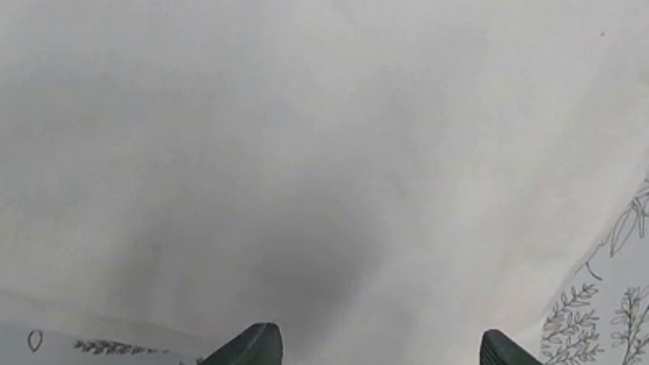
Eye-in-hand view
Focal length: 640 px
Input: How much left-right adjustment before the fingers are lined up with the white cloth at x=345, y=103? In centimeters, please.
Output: Left 0.7 centimetres.
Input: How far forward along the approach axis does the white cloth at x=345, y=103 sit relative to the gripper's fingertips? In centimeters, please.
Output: 4.7 centimetres.
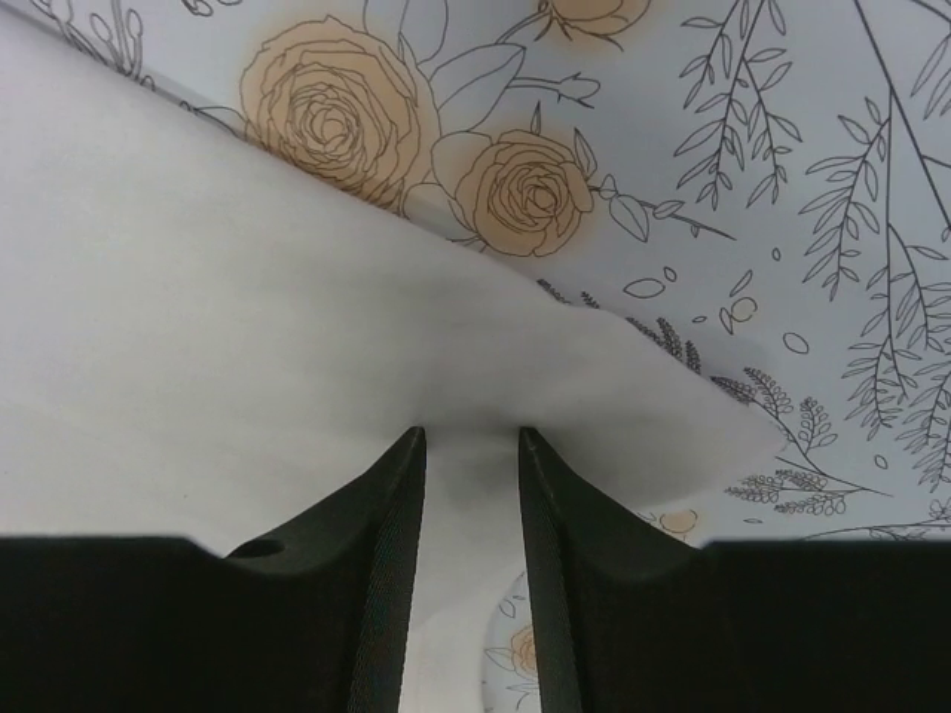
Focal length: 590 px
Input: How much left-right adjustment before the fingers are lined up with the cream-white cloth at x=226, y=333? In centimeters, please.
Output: Left 6.0 centimetres.
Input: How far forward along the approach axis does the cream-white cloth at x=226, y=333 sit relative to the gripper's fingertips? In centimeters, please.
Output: 1.6 centimetres.
